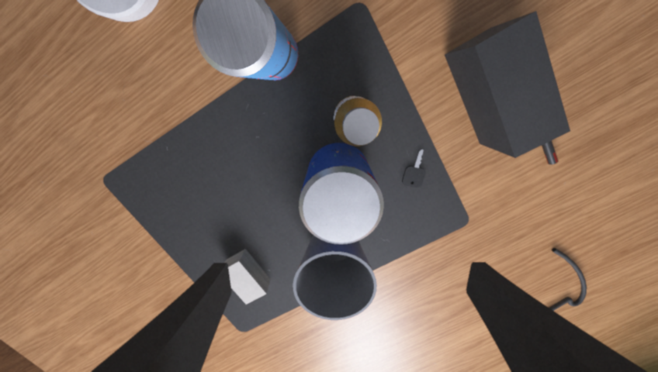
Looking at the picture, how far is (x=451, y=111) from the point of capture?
0.32 metres

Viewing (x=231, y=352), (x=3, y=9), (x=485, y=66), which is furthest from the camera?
(x=231, y=352)

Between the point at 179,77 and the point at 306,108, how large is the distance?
14.4 cm

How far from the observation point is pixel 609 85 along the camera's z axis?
0.31m

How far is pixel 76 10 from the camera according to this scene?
290 mm

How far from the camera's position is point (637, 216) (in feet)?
1.19

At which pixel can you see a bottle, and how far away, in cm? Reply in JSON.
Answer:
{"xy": [357, 121], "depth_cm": 23.2}

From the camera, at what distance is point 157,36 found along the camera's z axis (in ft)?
0.97

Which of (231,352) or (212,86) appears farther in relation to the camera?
(231,352)

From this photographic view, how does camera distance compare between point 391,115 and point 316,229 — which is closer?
point 316,229

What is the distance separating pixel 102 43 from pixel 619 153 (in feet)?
1.97

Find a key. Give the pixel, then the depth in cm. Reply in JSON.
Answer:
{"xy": [414, 173], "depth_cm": 34.1}

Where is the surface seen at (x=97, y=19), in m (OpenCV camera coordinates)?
(-0.241, -0.173, 0.292)

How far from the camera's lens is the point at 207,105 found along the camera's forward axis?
1.050 feet

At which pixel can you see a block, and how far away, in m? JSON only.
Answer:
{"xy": [510, 87], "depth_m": 0.246}

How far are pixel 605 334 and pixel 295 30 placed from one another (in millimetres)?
615

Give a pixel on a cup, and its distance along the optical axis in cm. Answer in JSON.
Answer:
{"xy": [334, 280], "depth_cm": 35.3}

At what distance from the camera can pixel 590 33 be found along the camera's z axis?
29.2 centimetres

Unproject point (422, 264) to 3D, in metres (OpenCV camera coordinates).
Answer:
(0.130, 0.109, 0.389)

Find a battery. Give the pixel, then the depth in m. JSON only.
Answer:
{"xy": [550, 153], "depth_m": 0.324}

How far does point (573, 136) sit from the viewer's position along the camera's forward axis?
0.33m

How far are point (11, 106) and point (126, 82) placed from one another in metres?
0.14

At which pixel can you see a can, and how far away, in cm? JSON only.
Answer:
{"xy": [340, 195], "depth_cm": 23.7}
